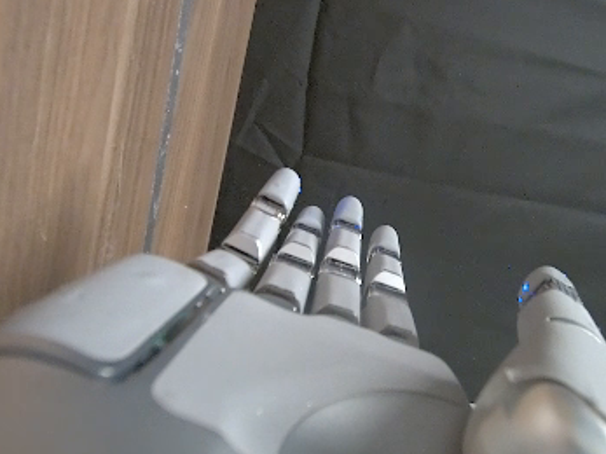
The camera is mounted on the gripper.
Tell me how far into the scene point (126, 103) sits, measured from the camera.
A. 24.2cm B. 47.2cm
A. 24.2cm

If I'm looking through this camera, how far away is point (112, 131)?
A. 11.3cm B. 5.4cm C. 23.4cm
C. 23.4cm

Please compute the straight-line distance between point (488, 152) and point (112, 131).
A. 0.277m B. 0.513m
B. 0.513m

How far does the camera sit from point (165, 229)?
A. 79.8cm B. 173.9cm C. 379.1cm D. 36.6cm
D. 36.6cm

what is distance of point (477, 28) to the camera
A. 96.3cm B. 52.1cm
B. 52.1cm

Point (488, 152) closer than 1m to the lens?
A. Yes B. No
A. Yes

